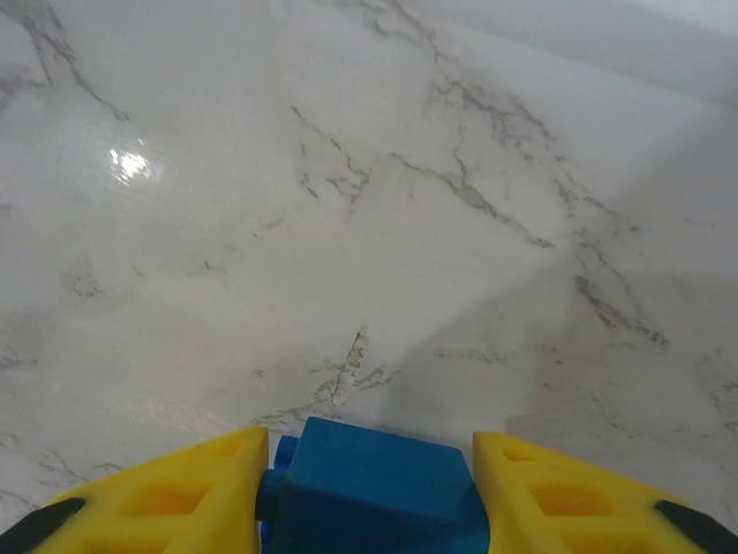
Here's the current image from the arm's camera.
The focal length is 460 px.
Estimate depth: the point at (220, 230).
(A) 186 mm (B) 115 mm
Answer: B
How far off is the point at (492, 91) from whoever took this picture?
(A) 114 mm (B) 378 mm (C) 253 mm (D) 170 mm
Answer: A
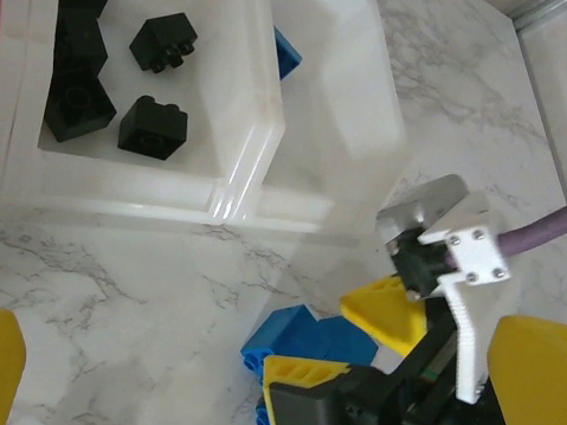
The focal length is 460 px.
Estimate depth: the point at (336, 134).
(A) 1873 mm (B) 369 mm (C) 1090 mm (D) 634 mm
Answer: B
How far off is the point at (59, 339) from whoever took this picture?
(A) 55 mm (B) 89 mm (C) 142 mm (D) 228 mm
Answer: D
